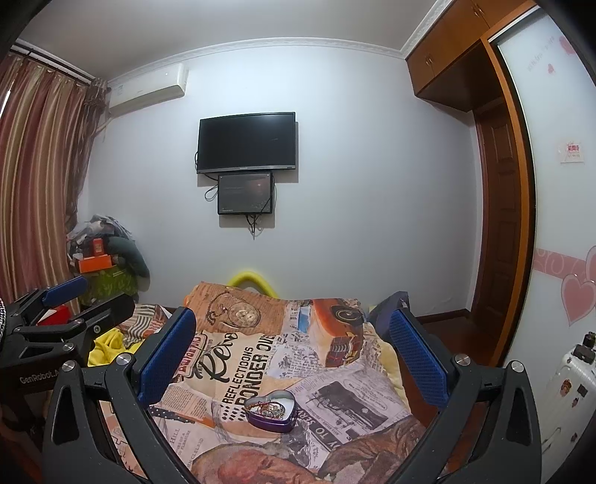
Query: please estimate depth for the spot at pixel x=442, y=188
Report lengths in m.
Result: approx. 1.60 metres
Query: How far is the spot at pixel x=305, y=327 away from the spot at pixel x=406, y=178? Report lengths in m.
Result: approx. 1.41 metres
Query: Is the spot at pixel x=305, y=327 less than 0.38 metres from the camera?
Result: no
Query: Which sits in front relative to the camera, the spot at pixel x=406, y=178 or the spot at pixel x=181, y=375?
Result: the spot at pixel x=181, y=375
